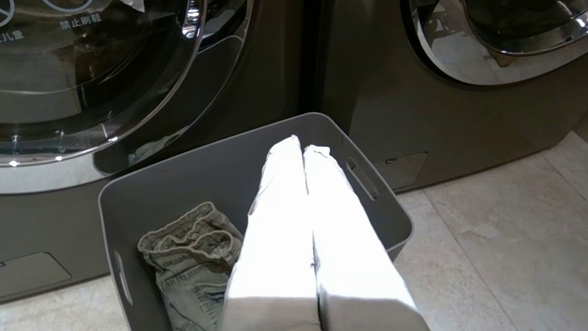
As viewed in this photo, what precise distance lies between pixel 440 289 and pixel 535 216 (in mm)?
289

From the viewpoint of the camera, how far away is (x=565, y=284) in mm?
767

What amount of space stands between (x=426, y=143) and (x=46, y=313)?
0.761m

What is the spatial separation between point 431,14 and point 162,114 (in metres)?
0.364

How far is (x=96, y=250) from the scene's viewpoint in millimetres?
645

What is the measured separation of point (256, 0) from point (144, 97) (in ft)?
0.567

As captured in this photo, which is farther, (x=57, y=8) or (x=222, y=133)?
(x=222, y=133)

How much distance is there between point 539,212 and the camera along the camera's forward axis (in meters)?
0.866

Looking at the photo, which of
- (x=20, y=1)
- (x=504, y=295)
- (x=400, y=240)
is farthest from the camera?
(x=504, y=295)

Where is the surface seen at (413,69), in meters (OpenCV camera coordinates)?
(0.175, -0.140, 0.596)

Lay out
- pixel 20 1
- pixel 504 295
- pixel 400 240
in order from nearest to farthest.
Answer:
pixel 20 1 < pixel 400 240 < pixel 504 295

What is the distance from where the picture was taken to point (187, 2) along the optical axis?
1.338 feet

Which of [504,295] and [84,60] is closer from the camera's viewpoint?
[84,60]

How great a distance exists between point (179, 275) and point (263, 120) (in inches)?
11.06

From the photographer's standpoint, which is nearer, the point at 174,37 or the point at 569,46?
the point at 174,37

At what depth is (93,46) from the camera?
0.406 meters

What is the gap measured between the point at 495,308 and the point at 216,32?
675 millimetres

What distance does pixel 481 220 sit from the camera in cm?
84.4

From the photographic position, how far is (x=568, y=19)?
62.5cm

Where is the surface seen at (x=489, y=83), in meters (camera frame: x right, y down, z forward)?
(0.311, -0.130, 0.651)

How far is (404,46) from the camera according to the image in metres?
0.559

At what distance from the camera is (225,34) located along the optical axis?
447 millimetres

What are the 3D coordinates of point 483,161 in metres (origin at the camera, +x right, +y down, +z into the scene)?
(0.405, -0.007, 0.872)
